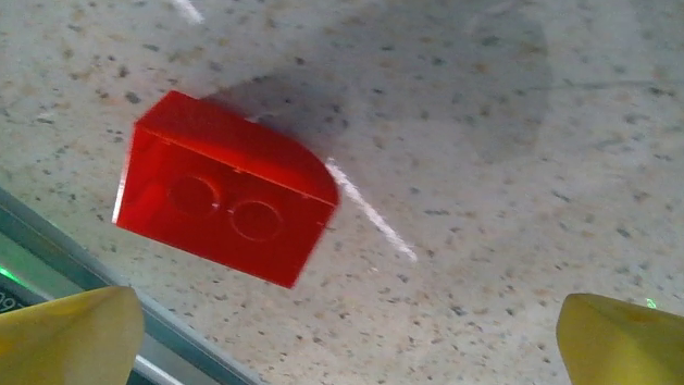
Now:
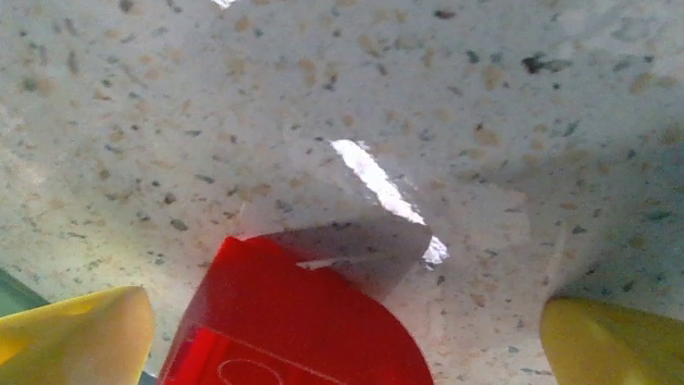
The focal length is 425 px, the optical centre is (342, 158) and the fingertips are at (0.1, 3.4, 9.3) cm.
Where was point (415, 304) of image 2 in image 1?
[329, 153]
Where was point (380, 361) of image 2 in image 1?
[292, 166]
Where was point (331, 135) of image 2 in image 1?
out of view
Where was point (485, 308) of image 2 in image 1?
[385, 150]
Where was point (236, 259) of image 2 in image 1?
[177, 100]
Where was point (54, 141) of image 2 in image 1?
[25, 25]
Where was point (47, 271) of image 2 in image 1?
[19, 165]
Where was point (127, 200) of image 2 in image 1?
[88, 78]
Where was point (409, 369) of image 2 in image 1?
[317, 174]
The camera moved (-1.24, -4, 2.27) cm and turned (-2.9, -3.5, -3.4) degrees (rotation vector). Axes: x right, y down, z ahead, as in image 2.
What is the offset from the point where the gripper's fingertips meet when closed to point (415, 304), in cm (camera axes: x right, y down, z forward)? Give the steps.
In image 1: (329, 153)
Lens distortion: small
Corrected for the turn = (329, 153) rotated by (2.9, 3.5, 3.4) degrees = (356, 131)
Disparity in y = 131 - 304 = -173 px
Pixels from centre = 131 - 158 = -27 px
Depth = (focal length · move down - pixels from centre · move ahead) / disparity = (425 · (-4) - (-27) · 2.27) / (-173) = (-1700 - (-61.29)) / (-173) = -1638.71 / (-173) = 9.5 cm
Right of the camera = (x - centre x) · depth / focal length = (415 - 342) · 9.5 / 425 = 1.6 cm
Down from the camera = (y - centre y) · depth / focal length = (304 - 158) · 9.5 / 425 = 3.3 cm
Offset = (right, down, depth) - fingertips = (1.6, 3.3, 9.5) - (0.1, 3.4, 9.3) = (1.5, -0.1, 0.2) cm
Between the fingers? yes
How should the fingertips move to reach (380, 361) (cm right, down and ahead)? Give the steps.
In image 1: (292, 166)
Lens distortion: small
Corrected for the turn = (292, 166) rotated by (2.9, 3.5, 3.4) degrees = (318, 142)
Disparity in y = 142 - 361 = -219 px
Pixels from centre = 142 - 158 = -16 px
Depth = (focal length · move down - pixels from centre · move ahead) / disparity = (425 · (-4) - (-16) · 2.27) / (-219) = (-1700 - (-36.32)) / (-219) = -1663.68 / (-219) = 7.6 cm
Right of the camera = (x - centre x) · depth / focal length = (380 - 342) · 7.6 / 425 = 0.7 cm
Down from the camera = (y - centre y) · depth / focal length = (361 - 158) · 7.6 / 425 = 3.6 cm
Offset = (right, down, depth) - fingertips = (0.7, 3.6, 7.6) - (0.1, 3.4, 9.3) = (0.6, 0.2, -1.7) cm
Between the fingers? yes
